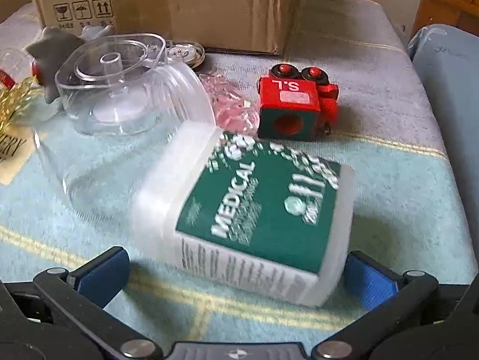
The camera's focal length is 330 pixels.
- Suppose both were swapped for identical balls at the same spots. Which ball would appear larger, the white bottle seen at 235,210 or the grey toy seen at 56,43?
(1) the grey toy (2) the white bottle
- (2) the white bottle
- Sweeping upward from the bottom border of the picture, would the grey toy seen at 56,43 be reached after the small black-red toy seen at 297,102?
(1) no (2) yes
- (2) yes
- If the grey toy seen at 56,43 were pushed toward the right edge of the photo, would it get horizontally farther from the white bottle seen at 235,210?
(1) no (2) yes
- (1) no
- Suppose a tracker confused the two and placed the grey toy seen at 56,43 at the small black-red toy seen at 297,102's location. In the image, is its error toward the right or left?
(1) left (2) right
- (2) right
- In a depth image where larger numbers mean farther from the camera, which would have the larger value, the white bottle seen at 235,210 or the grey toy seen at 56,43?
(1) the grey toy (2) the white bottle
- (1) the grey toy
